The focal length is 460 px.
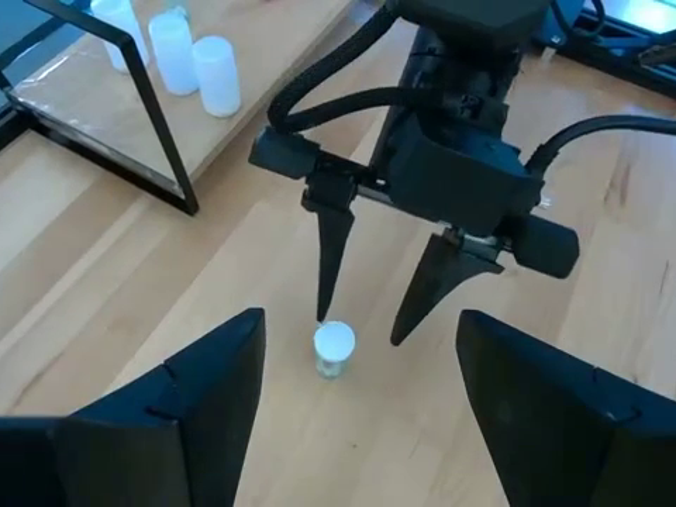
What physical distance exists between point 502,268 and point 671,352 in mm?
237

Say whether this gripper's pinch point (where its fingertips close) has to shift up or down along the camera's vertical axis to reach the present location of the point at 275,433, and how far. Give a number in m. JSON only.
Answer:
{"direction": "down", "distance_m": 0.109}

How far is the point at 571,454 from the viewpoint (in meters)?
0.066

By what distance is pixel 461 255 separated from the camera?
249 millimetres

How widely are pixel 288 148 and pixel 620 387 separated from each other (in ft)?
0.615

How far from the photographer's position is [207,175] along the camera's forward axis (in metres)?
0.428

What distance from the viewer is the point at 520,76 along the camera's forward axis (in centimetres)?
52.8

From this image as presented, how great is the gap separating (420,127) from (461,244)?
0.082 meters

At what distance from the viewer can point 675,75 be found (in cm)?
51.5

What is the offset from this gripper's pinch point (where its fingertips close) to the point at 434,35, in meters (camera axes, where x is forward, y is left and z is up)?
(0.119, -0.042, 0.128)

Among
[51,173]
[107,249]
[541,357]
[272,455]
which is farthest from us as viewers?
[51,173]

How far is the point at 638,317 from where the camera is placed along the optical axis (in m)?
0.392

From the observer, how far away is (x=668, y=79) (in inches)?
20.22

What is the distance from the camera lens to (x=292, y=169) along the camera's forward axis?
0.233 metres

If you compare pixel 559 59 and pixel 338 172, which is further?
pixel 559 59

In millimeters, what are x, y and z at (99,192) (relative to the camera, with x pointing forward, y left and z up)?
(410, 220, 57)

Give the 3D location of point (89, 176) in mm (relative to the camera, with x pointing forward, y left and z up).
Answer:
(416, 233, 72)

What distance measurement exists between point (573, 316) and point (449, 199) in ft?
0.847

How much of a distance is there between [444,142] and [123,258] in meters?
0.301

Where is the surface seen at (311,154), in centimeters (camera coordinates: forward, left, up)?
(23.2, 1.4, 5.0)

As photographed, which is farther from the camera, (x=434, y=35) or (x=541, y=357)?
(x=434, y=35)

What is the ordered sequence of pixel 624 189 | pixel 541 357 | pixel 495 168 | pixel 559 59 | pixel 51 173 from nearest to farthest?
pixel 541 357 < pixel 495 168 < pixel 51 173 < pixel 624 189 < pixel 559 59

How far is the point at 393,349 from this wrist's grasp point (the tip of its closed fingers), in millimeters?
261

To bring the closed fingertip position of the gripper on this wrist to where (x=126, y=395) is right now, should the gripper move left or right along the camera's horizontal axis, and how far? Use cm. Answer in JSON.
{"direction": "left", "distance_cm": 3.7}

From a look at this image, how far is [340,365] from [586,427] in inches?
9.88

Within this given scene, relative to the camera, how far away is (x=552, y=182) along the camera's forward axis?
457 millimetres
